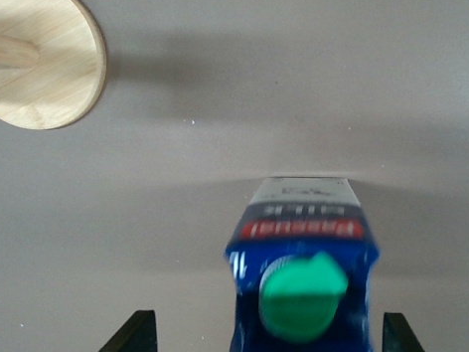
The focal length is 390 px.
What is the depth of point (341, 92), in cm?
33.4
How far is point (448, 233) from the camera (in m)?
0.36
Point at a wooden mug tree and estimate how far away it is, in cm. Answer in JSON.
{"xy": [39, 56], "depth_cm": 32.1}
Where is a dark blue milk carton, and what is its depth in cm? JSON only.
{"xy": [302, 254], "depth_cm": 16.2}
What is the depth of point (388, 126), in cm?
34.0
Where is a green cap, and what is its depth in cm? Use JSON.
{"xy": [302, 291], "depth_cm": 15.7}
